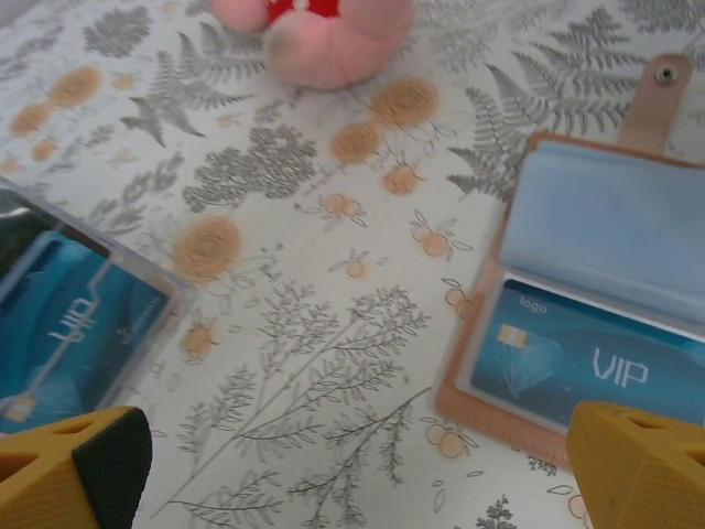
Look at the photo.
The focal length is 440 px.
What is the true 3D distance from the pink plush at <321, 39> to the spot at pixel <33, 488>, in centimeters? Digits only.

22.9

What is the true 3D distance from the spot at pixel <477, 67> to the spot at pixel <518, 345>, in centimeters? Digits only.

17.4

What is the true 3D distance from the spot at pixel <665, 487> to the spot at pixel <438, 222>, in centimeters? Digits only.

17.2

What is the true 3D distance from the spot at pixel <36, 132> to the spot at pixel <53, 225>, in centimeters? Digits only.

15.6

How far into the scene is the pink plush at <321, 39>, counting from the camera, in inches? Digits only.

9.1

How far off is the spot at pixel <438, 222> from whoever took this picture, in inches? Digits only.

9.0

